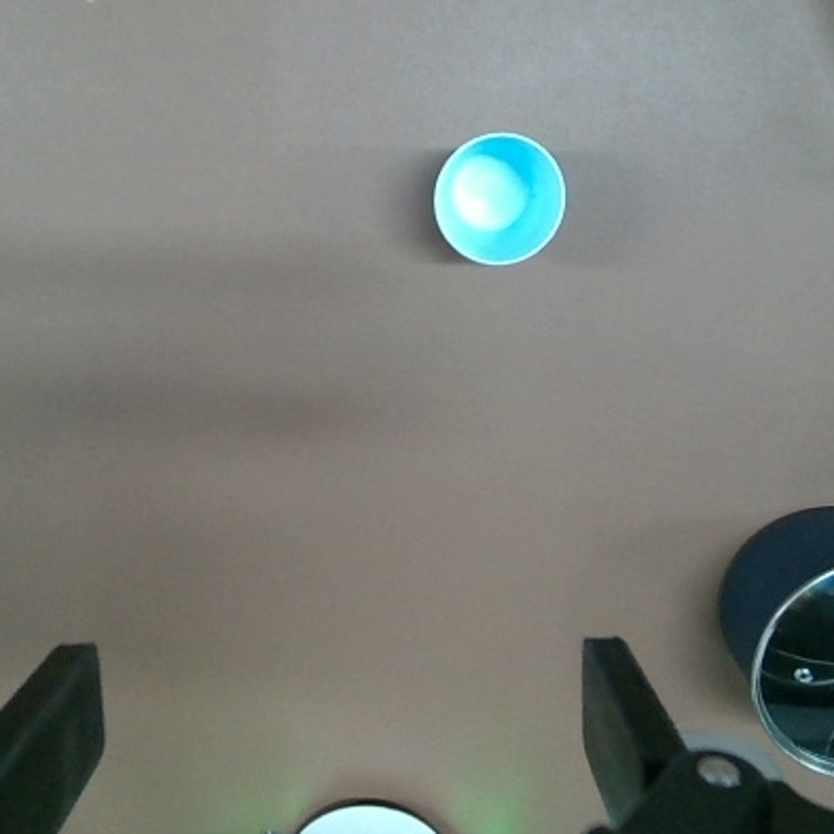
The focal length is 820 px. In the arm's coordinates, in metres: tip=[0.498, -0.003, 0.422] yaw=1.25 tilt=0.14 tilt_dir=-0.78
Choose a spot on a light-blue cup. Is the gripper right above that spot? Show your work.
Light-blue cup: at (500, 200)
Going straight down, the gripper lands at: (414, 293)
Offset right in the image ≈ 0.059 m
Offset up in the image ≈ 0.066 m
Image right, in the arm's axes = (cos(yaw), sin(yaw)) = (cos(1.25), sin(1.25)) = (0.315, 0.949)
Image up, in the arm's axes = (-sin(yaw), cos(yaw)) = (-0.949, 0.315)
Move = offset right · image right + offset up · image up = 0.059 · (0.315, 0.949) + 0.066 · (-0.949, 0.315) = (-0.044, 0.077) m
New position = tip + move = (0.498, -0.003) + (-0.044, 0.077) = (0.454, 0.074) m
Distance to move = √((-0.044)² + 0.077²) = 0.089 m
Lined up (within 0.02 m)? 0.089 ≥ 0.02, so no
